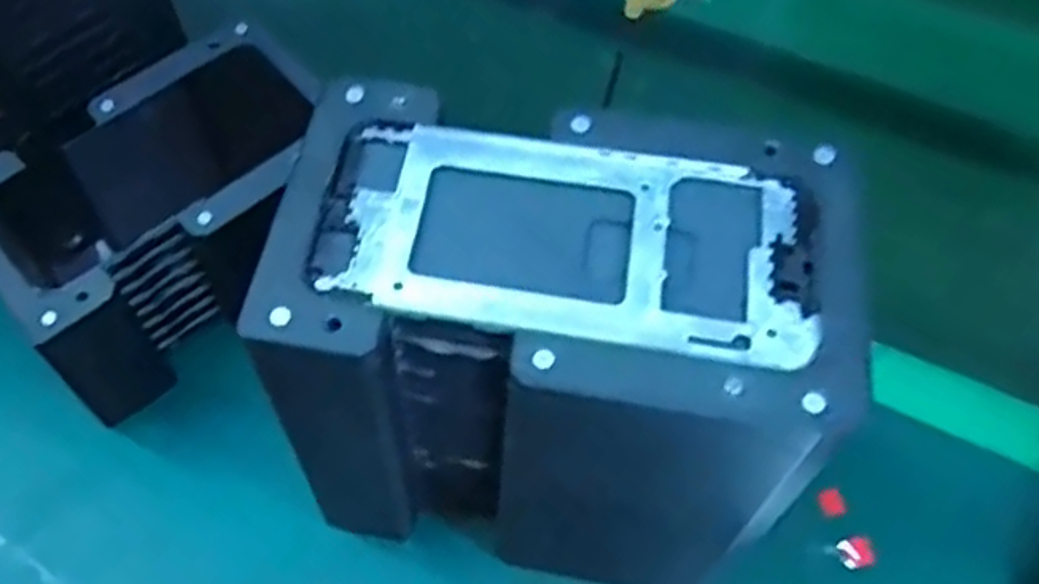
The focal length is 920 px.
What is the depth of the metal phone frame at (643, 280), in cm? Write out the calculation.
Edges: (314, 254), (822, 329)
True size ~ 16.7 cm
Size in pixels = sqrt((822 - 314)**2 + (329 - 254)**2) = 514 px
Depth = focal length * true size / size in pixels = 920 * 16.7 / 514 = 29.9 cm
